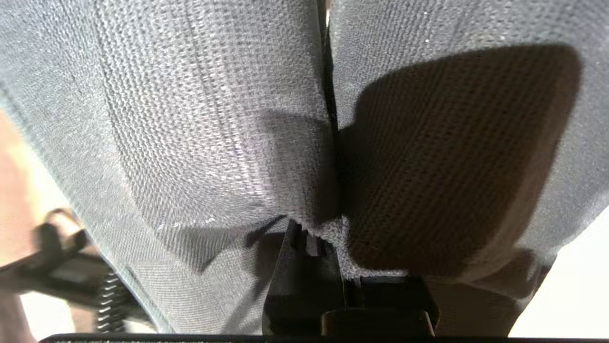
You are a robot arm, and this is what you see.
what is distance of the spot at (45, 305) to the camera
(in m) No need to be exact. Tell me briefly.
Relative to the camera, the spot at (45, 305) sits at a depth of 0.32 meters.
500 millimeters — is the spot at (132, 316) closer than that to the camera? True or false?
True.
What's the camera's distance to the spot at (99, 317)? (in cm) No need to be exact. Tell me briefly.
From the lens, the spot at (99, 317) is about 27 centimeters away.
